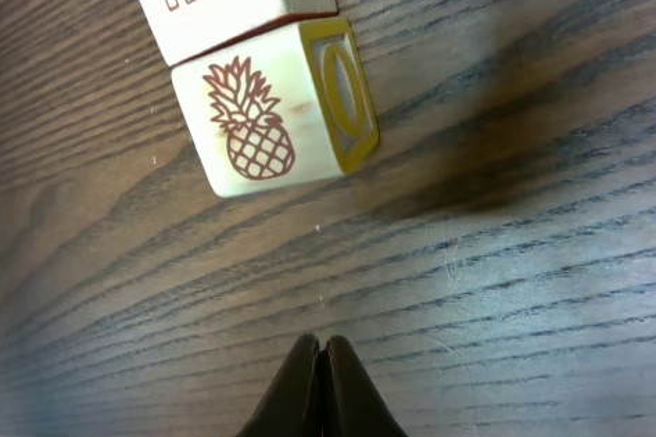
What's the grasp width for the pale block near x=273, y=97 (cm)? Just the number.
2.9
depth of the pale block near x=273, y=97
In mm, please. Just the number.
86
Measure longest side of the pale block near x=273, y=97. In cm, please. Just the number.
4.1
